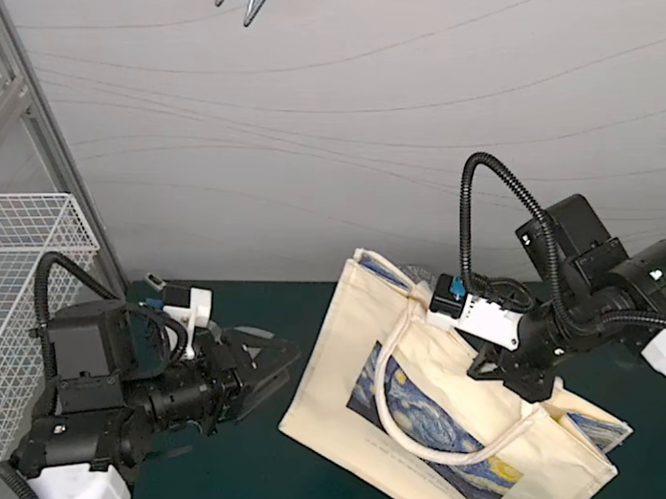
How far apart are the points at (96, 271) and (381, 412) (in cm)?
67.4
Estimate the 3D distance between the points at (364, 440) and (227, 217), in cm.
47.7
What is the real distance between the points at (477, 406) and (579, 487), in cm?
13.6
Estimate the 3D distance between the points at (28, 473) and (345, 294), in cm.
37.3
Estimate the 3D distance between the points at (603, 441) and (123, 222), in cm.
86.8
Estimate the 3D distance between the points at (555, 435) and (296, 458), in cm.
38.3
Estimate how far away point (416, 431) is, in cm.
84.3
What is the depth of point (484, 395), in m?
0.76
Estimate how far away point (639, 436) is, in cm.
71.8
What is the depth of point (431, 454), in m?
0.81
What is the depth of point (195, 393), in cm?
64.8
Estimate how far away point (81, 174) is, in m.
1.09
